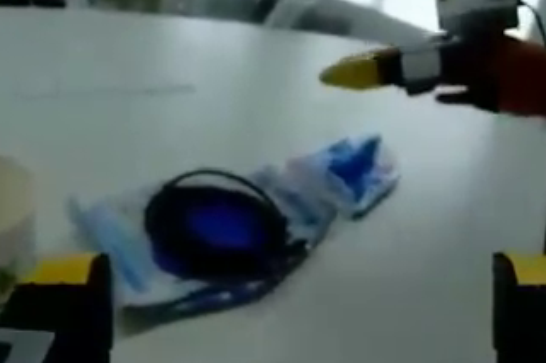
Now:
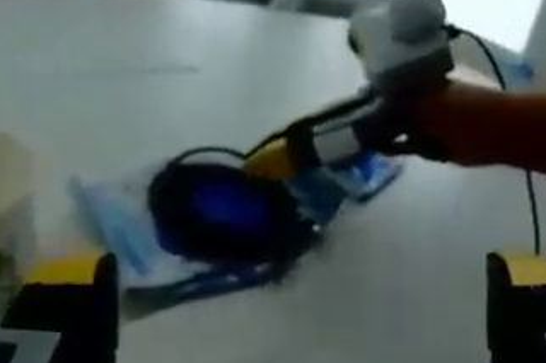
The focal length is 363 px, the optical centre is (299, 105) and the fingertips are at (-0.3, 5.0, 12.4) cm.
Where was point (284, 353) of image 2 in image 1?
out of view
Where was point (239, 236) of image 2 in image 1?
[233, 255]
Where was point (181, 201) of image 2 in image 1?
[177, 222]
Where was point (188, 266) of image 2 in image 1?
[183, 285]
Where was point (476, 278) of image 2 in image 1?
[472, 290]
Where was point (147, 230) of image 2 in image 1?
[144, 250]
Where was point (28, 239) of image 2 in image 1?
[29, 259]
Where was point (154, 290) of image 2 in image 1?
[150, 308]
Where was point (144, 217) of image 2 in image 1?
[141, 238]
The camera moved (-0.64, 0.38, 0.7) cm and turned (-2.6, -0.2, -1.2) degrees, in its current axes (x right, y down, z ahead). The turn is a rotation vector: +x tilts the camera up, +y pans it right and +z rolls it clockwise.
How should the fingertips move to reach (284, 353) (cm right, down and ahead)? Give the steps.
In image 1: out of view, so can't triangulate
Depth ≈ 18.0 cm
Right of the camera ≈ -0.9 cm
Down from the camera ≈ 14.9 cm
Offset = (right, down, depth) − fingertips = (-0.9, 14.9, 18.0) − (-0.3, 5.0, 12.4) = (-0.6, 9.9, 5.6) cm
Between the fingers? no
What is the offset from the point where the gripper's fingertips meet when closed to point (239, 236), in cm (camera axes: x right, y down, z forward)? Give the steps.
In image 1: (233, 255)
Lens distortion: too large to triangulate
Depth ≈ 24.6 cm
Right of the camera ≈ -4.3 cm
Down from the camera ≈ 9.4 cm
Offset = (right, down, depth) − fingertips = (-4.3, 9.4, 24.6) − (-0.3, 5.0, 12.4) = (-4.0, 4.4, 12.2) cm
Between the fingers? no
